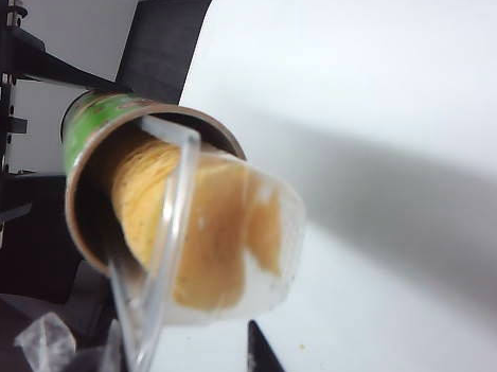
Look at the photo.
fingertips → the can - 3.9 inches
